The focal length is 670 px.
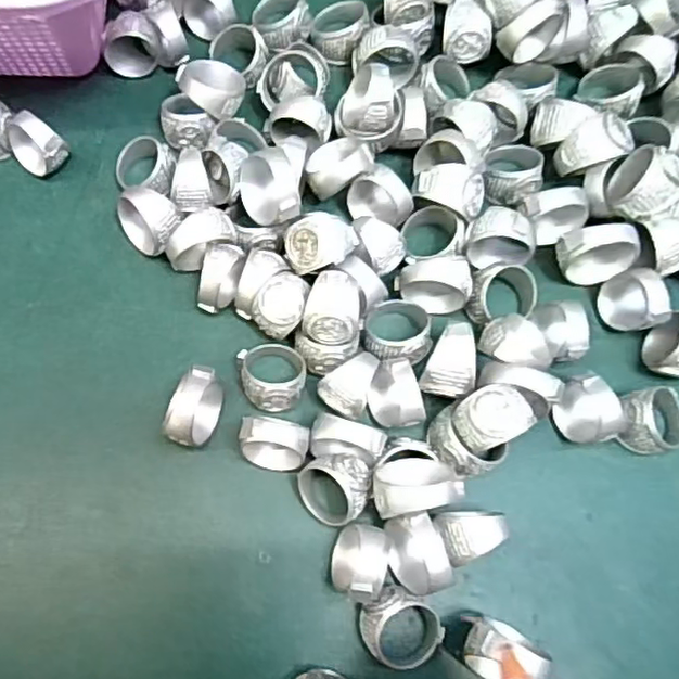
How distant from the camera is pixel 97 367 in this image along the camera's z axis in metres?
0.252

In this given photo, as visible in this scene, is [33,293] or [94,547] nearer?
[94,547]

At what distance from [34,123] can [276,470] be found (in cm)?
16.8

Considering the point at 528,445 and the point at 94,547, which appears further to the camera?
the point at 528,445

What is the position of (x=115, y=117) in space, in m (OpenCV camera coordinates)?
(-0.102, -0.097, 0.288)

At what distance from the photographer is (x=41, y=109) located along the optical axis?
0.919 ft

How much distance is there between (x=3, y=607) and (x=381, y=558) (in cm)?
13.7

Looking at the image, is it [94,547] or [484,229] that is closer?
[94,547]

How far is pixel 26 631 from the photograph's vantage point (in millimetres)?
217

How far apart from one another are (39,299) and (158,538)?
0.109 m

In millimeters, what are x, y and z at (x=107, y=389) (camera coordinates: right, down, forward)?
(-93, 20, 249)

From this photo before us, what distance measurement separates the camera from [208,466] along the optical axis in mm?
245

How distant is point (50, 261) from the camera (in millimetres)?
264

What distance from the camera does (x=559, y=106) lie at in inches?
11.52

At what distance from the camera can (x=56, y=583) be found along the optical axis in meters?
0.224

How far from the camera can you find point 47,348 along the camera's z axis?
0.826ft

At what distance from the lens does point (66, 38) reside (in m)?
0.261

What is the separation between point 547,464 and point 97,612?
0.174m

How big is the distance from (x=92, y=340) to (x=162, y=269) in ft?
0.133

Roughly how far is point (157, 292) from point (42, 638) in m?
0.137

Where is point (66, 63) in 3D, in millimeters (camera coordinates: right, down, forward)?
(-117, -116, 272)
